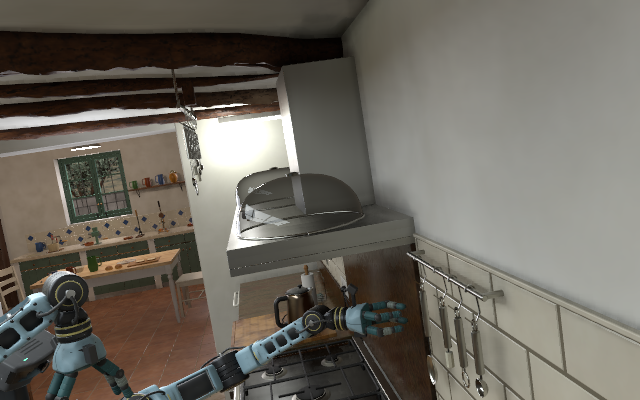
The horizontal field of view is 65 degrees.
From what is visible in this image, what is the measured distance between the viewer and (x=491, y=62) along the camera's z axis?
2.653 ft

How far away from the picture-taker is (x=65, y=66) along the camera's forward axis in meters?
1.40

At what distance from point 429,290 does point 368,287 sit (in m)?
0.74

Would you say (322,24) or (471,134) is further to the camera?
(322,24)

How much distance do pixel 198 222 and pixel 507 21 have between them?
128.17 inches

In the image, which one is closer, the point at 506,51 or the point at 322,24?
the point at 506,51

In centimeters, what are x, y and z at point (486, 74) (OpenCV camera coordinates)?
(27.4, -20.6, 83.1)

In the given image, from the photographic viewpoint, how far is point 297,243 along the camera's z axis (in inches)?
51.59

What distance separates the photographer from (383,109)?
1458 mm

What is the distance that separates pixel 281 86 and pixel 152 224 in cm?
730.8

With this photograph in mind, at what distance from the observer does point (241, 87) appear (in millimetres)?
2698

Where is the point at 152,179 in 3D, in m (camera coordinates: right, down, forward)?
(-2.815, -0.345, 8.500)

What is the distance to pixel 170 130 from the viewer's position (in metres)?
3.84

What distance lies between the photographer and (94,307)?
7.52m

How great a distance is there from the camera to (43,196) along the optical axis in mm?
8278

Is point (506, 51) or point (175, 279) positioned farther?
point (175, 279)

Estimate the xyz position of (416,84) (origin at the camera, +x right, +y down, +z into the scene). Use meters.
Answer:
(0.221, -0.265, 1.159)

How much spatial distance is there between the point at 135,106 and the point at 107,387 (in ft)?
10.07

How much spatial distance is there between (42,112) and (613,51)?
252.1 cm

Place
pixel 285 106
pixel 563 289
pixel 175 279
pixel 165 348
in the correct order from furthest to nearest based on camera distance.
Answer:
pixel 175 279 → pixel 165 348 → pixel 285 106 → pixel 563 289

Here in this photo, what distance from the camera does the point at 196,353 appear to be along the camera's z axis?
5011mm

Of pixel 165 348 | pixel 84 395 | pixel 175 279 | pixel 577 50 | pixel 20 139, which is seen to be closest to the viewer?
pixel 577 50

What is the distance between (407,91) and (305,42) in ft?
2.27
